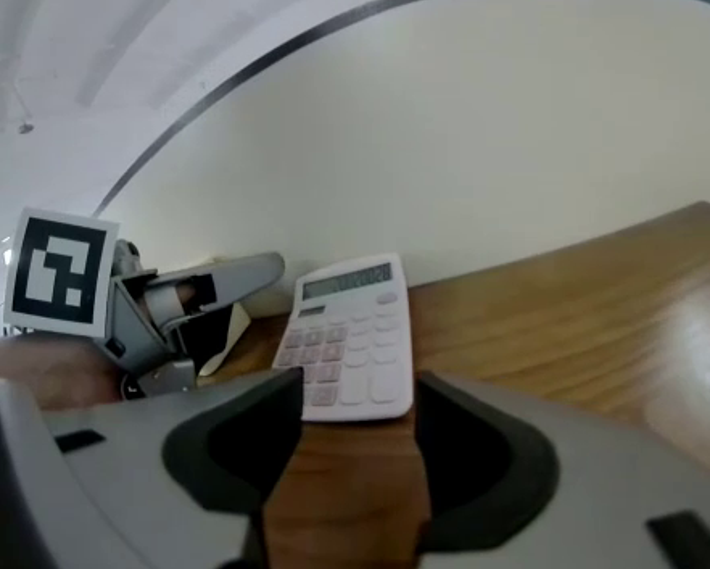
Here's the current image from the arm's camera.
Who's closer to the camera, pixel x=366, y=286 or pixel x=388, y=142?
Pixel x=388, y=142.
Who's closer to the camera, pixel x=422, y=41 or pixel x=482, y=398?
Pixel x=482, y=398.
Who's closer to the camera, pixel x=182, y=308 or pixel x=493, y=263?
Pixel x=182, y=308.
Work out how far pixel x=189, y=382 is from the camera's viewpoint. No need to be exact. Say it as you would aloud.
Fifteen centimetres.
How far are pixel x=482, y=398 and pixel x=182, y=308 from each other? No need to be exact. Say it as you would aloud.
Seventeen centimetres.
